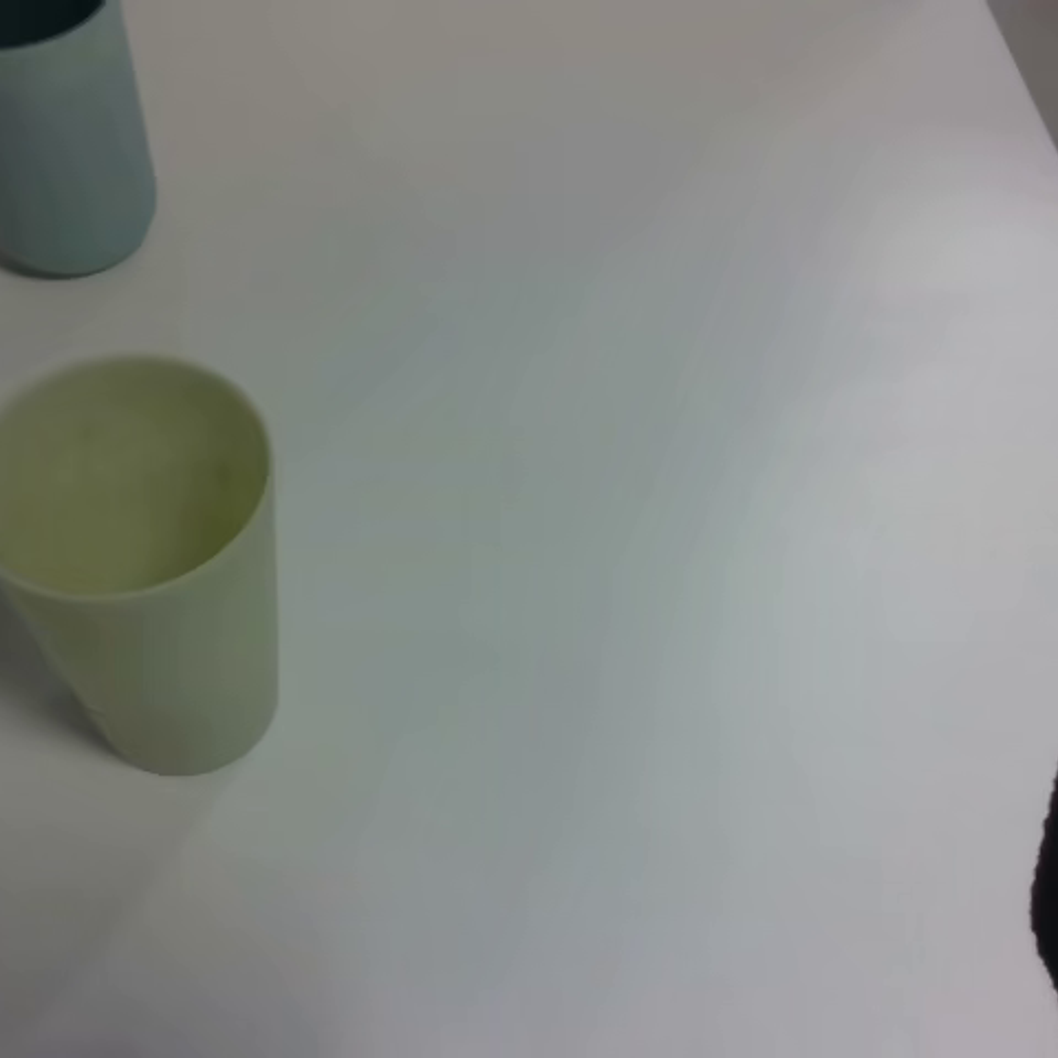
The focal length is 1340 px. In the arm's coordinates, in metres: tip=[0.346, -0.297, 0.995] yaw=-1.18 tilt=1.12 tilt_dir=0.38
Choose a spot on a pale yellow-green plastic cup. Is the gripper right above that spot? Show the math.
Pale yellow-green plastic cup: at (128, 565)
Where the gripper would land: below the picture
Error right in the picture: about -0.086 m
Error up in the picture: about 0.192 m
Picture right, in the arm's axes = (cos(yaw), sin(yaw)) = (cos(-1.18), sin(-1.18)) = (0.381, -0.925)
Picture up, in the arm's axes = (-sin(yaw), cos(yaw)) = (0.925, 0.381)
Move = error right * picture right + error up * picture up = -0.086 * (0.381, -0.925) + 0.192 * (0.925, 0.381) = (0.145, 0.153) m
Goal = tip + move = (0.346, -0.297) + (0.145, 0.153) = (0.491, -0.144) m
Length of the move = sqrt(0.145^2 + 0.153^2) = 0.211 m
Lined up (within 0.02 m)? 0.211 >= 0.02, so no
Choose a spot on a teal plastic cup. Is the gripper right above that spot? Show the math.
Teal plastic cup: at (34, 124)
Where the gripper would land: below the picture
Error right in the picture: about -0.130 m
Error up in the picture: about 0.341 m
Picture right, in the arm's axes = (cos(yaw), sin(yaw)) = (cos(-1.18), sin(-1.18)) = (0.381, -0.925)
Picture up, in the arm's axes = (-sin(yaw), cos(yaw)) = (0.925, 0.381)
Move = error right * picture right + error up * picture up = -0.130 * (0.381, -0.925) + 0.341 * (0.925, 0.381) = (0.266, 0.250) m
Goal = tip + move = (0.346, -0.297) + (0.266, 0.250) = (0.612, -0.047) m
Length of the move = sqrt(0.266^2 + 0.250^2) = 0.365 m
Lined up (within 0.02 m)? 0.365 >= 0.02, so no
